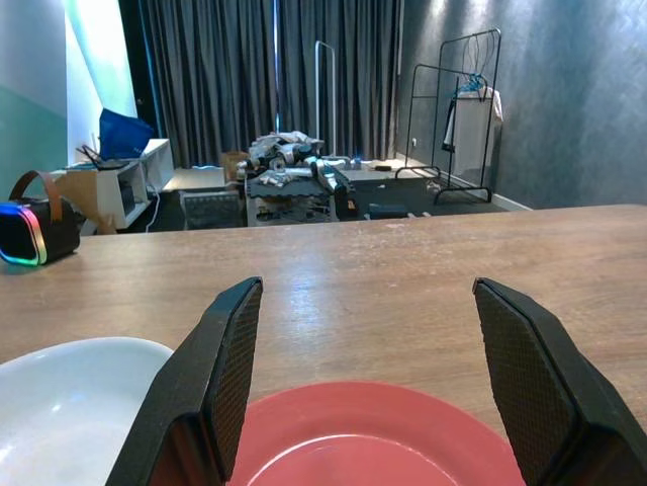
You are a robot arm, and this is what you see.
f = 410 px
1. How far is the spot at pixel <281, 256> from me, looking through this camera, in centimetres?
53.8
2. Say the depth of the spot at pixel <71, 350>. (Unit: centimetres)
27.8
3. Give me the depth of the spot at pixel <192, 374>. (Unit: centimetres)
7.2
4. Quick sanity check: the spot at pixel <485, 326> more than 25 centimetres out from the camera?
nope
